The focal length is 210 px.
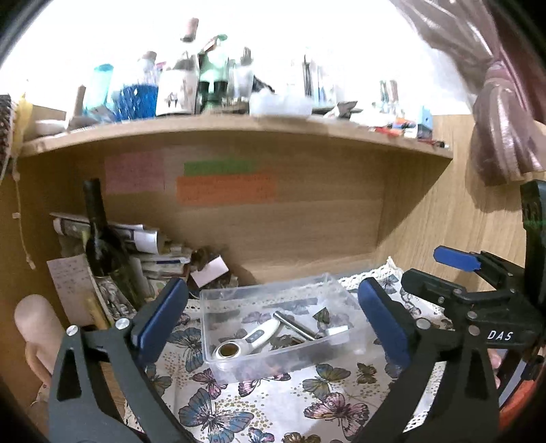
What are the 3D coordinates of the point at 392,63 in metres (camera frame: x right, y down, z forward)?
(0.368, -0.481, 0.428)

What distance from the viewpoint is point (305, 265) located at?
53.4cm

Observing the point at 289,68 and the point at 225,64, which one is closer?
the point at 225,64

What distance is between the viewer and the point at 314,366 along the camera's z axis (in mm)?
267

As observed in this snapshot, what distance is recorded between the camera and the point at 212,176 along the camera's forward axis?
1.353 ft

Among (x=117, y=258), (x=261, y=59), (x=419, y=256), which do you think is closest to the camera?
(x=117, y=258)

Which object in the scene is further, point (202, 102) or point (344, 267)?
point (344, 267)

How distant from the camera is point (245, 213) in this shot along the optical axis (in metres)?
0.454

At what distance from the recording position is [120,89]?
17.6 centimetres

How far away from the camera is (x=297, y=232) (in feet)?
1.644

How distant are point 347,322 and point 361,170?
364 mm

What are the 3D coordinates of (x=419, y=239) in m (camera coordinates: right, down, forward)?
(0.350, 0.047, 0.410)

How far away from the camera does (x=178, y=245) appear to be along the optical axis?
1.337ft

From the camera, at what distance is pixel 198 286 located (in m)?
0.383

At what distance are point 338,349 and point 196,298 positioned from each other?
10.93 inches

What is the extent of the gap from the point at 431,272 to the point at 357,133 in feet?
1.223

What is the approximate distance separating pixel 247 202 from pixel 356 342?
1.145 ft
